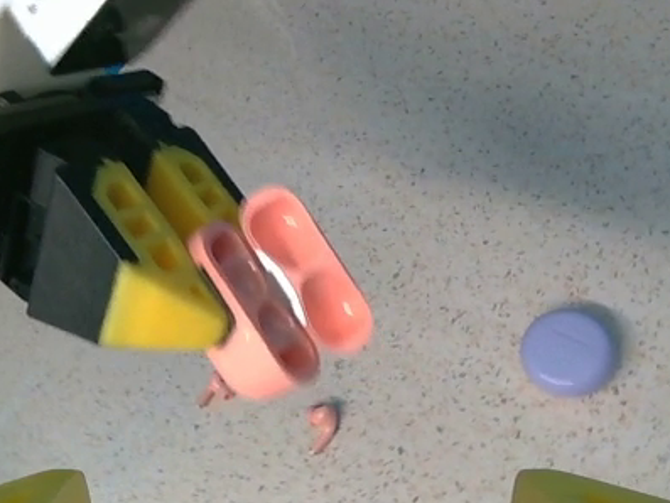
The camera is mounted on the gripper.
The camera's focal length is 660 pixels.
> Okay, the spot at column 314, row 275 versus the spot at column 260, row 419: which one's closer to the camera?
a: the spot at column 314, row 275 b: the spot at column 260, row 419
a: the spot at column 314, row 275
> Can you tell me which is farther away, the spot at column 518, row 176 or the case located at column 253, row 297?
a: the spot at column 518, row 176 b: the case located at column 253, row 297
a: the spot at column 518, row 176
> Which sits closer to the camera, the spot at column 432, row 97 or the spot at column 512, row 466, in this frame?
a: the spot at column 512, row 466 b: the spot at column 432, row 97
a: the spot at column 512, row 466
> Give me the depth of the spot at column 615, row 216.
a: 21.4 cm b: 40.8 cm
b: 40.8 cm
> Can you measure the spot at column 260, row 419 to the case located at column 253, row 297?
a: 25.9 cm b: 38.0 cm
a: 25.9 cm
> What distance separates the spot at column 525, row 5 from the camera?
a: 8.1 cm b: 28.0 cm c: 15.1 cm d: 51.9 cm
d: 51.9 cm
